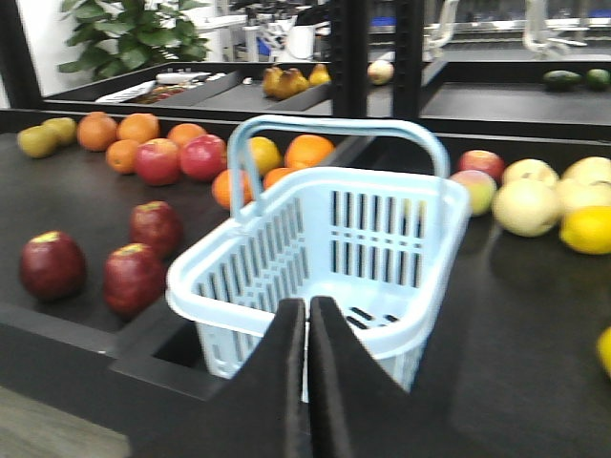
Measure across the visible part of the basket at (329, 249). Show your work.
True size ≈ 21.4 cm
Endpoints: (199, 241), (453, 258)
Apparent size = sqrt((453 - 199)^2 + (258 - 241)^2) = 255 px
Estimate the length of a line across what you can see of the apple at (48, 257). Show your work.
True size ≈ 8.3 cm
Endpoints: (41, 234), (61, 297)
Apparent size = sqrt((61 - 41)^2 + (297 - 234)^2) = 66 px
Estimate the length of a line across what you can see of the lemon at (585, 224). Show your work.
True size ≈ 6.0 cm
Endpoints: (585, 207), (585, 253)
Apparent size = 253 - 207 = 46 px
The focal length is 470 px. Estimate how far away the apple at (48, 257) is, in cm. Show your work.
Distance = focal length * true size / apparent size = 470 * 8.3 / 66 = 59.1 cm
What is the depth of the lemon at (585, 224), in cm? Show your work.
Distance = focal length * true size / apparent size = 470 * 6.0 / 46 = 61.3 cm
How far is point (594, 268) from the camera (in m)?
0.60
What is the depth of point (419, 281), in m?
0.55
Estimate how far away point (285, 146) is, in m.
1.08
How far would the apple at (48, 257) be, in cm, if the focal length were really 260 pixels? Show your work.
Distance = focal length * true size / apparent size = 260 * 8.3 / 66 = 32.7 cm
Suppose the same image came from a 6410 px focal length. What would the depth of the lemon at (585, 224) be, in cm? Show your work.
Distance = focal length * true size / apparent size = 6410 * 6.0 / 46 = 836.1 cm
